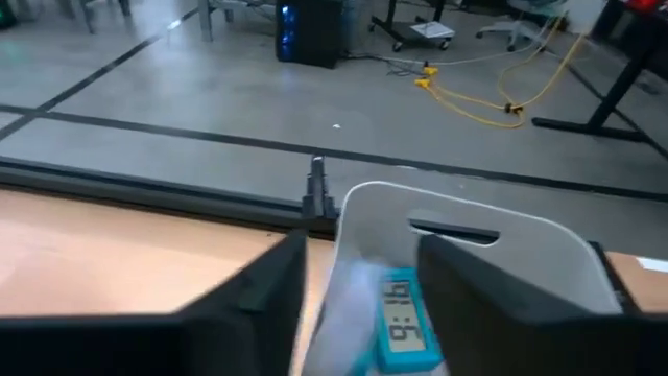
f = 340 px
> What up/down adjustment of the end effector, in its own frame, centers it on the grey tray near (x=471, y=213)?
0.032 metres down
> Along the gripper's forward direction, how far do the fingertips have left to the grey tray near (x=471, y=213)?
Approximately 0.090 metres
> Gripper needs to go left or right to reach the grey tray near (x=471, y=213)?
Right
